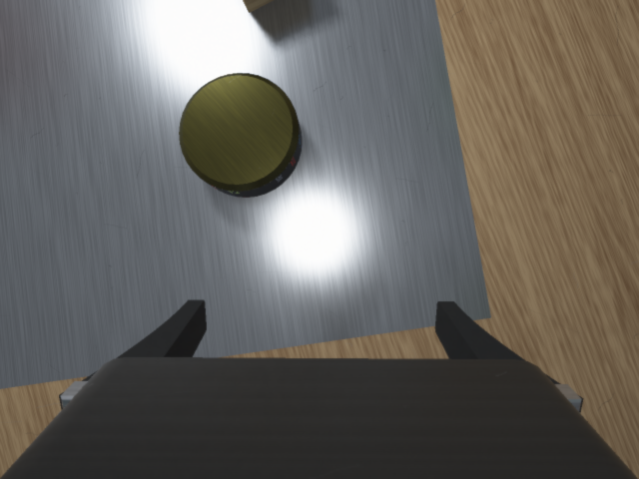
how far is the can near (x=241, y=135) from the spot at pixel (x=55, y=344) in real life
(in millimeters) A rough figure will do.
215
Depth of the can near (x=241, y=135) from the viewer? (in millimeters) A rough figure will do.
290
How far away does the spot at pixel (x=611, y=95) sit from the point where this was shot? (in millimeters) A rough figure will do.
316
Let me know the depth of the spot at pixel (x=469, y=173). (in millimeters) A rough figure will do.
317
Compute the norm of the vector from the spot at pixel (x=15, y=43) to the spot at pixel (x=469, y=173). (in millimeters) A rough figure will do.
375
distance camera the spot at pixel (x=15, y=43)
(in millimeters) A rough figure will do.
339
